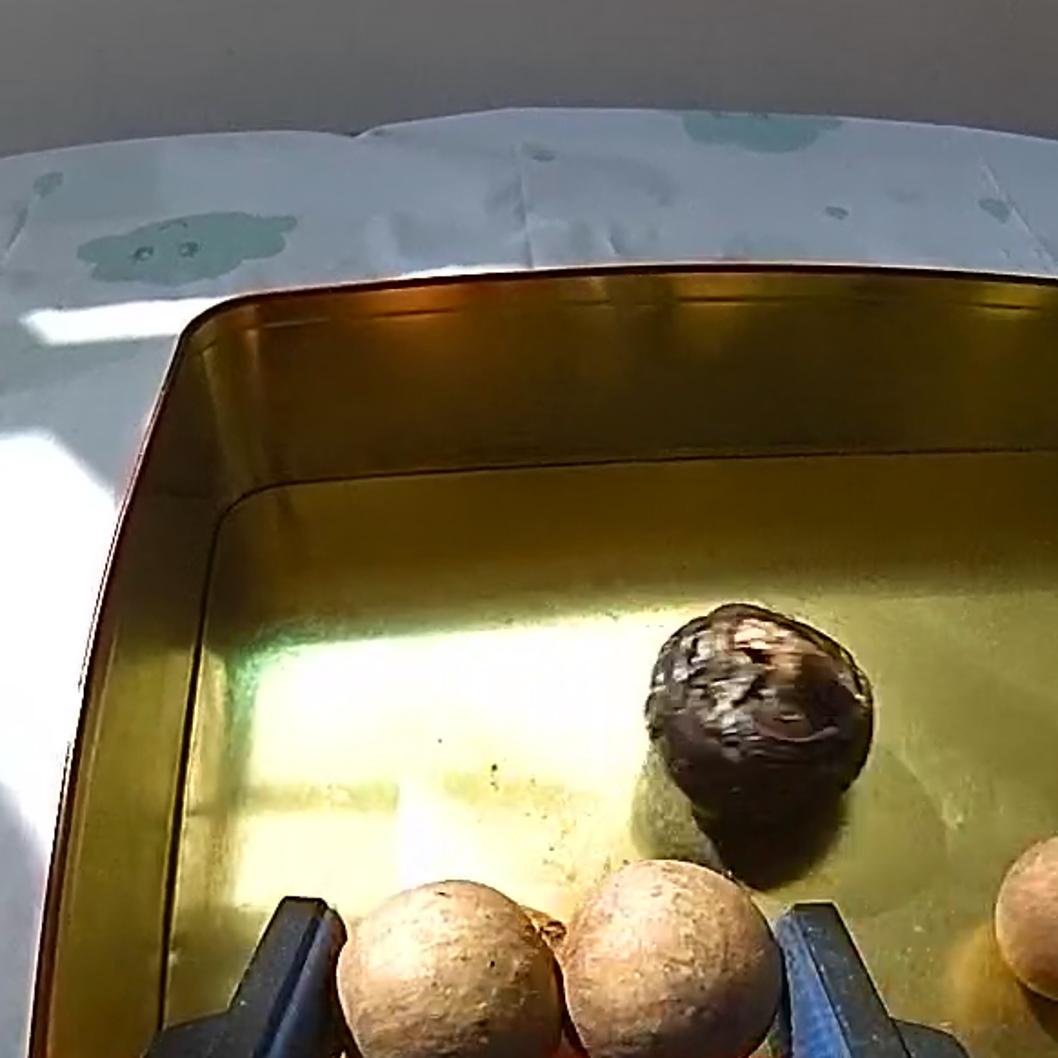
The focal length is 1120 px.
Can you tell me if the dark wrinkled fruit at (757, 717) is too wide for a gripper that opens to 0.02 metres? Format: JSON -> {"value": true}
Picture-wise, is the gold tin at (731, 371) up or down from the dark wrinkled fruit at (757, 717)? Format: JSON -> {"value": "up"}
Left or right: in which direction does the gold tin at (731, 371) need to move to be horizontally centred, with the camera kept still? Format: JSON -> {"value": "left"}
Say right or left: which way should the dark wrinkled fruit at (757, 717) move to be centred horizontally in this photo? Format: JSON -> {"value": "left"}
